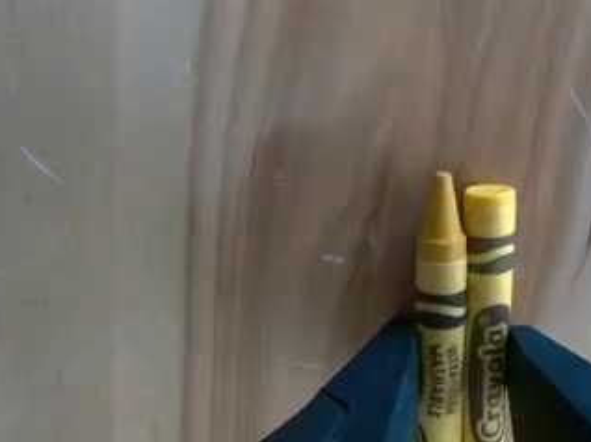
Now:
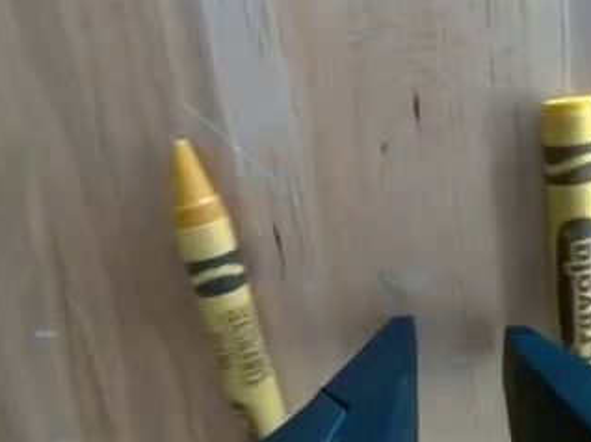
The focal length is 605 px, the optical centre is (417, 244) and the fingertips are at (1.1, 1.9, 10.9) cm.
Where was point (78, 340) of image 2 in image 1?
[363, 268]
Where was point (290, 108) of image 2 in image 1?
out of view
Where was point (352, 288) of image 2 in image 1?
out of view
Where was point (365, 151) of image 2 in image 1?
out of view
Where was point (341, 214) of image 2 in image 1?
out of view
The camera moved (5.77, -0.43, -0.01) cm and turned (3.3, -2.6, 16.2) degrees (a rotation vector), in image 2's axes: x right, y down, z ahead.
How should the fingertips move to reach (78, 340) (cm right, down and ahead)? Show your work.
In image 1: (363, 268)
Lens distortion: small
Corrected for the turn = (363, 268) rotated by (-3.3, 2.6, -16.2) degrees = (404, 313)
Disparity in x = 404 - 78 = 326 px
Pixels from centre = 404 - 417 = -13 px
Depth = (focal length · move right - pixels from centre · move ahead) / disparity = (605 · 5.77 - (-13) · (-0.01)) / 326 = (3490.85 - 0.13) / 326 = 3490.72 / 326 = 10.7 cm
Right of the camera = (x - centre x) · depth / focal length = (78 - 417) · 10.7 / 605 = -6.0 cm
Down from the camera = (y - centre y) · depth / focal length = (340 - 244) · 10.7 / 605 = 1.7 cm
From the fingertips = (right, down, depth) - fingertips = (-6.0, 1.7, 10.7) - (1.1, 1.9, 10.9) = (-7.1, -0.2, -0.2) cm
Between the fingers? no
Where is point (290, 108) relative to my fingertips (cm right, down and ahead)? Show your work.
In image 1: out of view, so can't triangulate
Depth ≈ 9.7 cm
Right of the camera = (x - centre x) · depth / focal length = (290 - 417) · 9.7 / 605 = -2.0 cm
Down from the camera = (y - centre y) · depth / focal length = (108 - 244) · 9.7 / 605 = -2.2 cm
From the fingertips = (right, down, depth) - fingertips = (-2.0, -2.2, 9.7) - (1.1, 1.9, 10.9) = (-3.1, -4.1, -1.2) cm
Between the fingers? no
